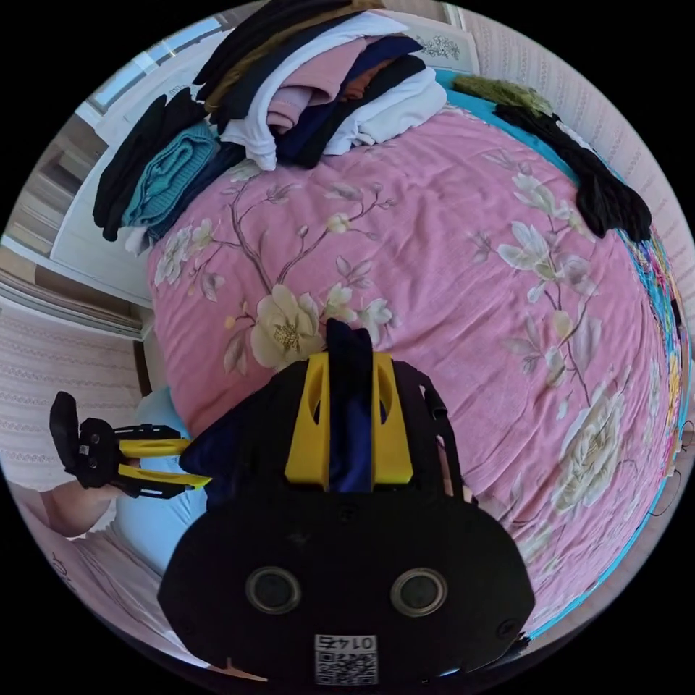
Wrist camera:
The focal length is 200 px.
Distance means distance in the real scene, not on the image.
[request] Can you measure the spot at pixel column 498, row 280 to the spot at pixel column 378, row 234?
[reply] 135 millimetres
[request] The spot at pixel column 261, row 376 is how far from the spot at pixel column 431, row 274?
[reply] 195 millimetres
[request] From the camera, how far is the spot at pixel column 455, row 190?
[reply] 184 millimetres
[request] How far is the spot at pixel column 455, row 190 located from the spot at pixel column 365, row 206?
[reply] 121 millimetres
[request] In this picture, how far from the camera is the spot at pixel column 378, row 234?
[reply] 188 millimetres
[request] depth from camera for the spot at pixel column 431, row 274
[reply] 178 millimetres
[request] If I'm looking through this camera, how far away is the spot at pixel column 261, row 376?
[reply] 192 millimetres
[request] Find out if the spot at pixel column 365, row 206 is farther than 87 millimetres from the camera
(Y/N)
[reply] Y
